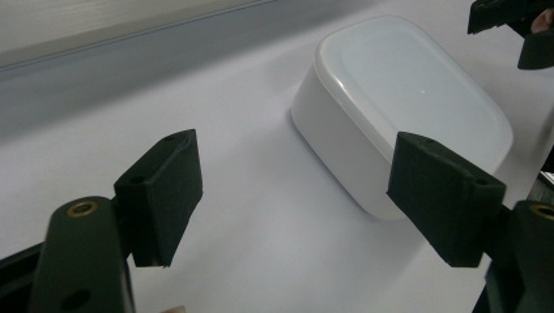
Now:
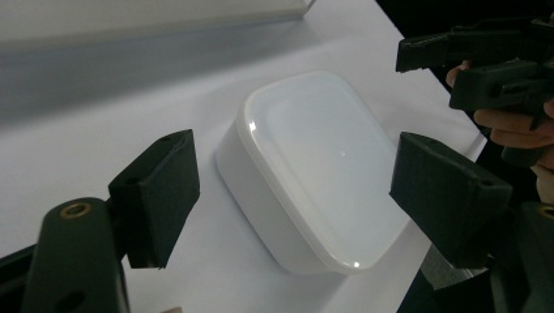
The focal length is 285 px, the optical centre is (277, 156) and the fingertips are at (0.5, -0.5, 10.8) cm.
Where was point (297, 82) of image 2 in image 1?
[366, 27]
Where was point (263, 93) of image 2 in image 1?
[335, 38]
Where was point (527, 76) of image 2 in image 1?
out of view
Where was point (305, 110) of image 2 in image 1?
[378, 51]
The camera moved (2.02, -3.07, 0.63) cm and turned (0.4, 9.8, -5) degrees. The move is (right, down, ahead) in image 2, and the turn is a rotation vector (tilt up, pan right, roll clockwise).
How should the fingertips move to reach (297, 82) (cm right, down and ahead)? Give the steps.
In image 1: (366, 27)
Lens distortion: small
Corrected for the turn = (366, 27) rotated by (-0.4, -9.8, 5) degrees = (325, 40)
Disparity in y = 40 − 82 = -42 px
Pixels from centre = 40 − 156 = -116 px
Depth = (focal length × move down − pixels from centre × move ahead) / disparity = (285 × (-3.07) − (-116) × 0.63) / (-42) = (-874.95 − (-73.08)) / (-42) = -801.87 / (-42) = 19.1 cm
Right of the camera = (x − centre x) × depth / focal length = (297 − 277) × 19.1 / 285 = 1.3 cm
Down from the camera = (y − centre y) × depth / focal length = (82 − 156) × 19.1 / 285 = -5.0 cm
Offset = (right, down, depth) − fingertips = (1.3, -5.0, 19.1) − (0.5, -0.5, 10.8) = (0.8, -4.5, 8.3) cm
Would closing now pinch that exact spot? no
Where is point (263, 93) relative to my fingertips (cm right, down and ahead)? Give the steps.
In image 1: (335, 38)
Lens distortion: small
Corrected for the turn = (335, 38) rotated by (-0.4, -9.8, 5) degrees = (295, 46)
Disparity in y = 46 − 93 = -47 px
Pixels from centre = 46 − 156 = -110 px
Depth = (focal length × move down − pixels from centre × move ahead) / disparity = (285 × (-3.07) − (-110) × 0.63) / (-47) = (-874.95 − (-69.3)) / (-47) = -805.65 / (-47) = 17.1 cm
Right of the camera = (x − centre x) × depth / focal length = (263 − 277) × 17.1 / 285 = -0.8 cm
Down from the camera = (y − centre y) × depth / focal length = (93 − 156) × 17.1 / 285 = -3.8 cm
Offset = (right, down, depth) − fingertips = (-0.8, -3.8, 17.1) − (0.5, -0.5, 10.8) = (-1.3, -3.3, 6.3) cm
Would closing now pinch that exact spot? no
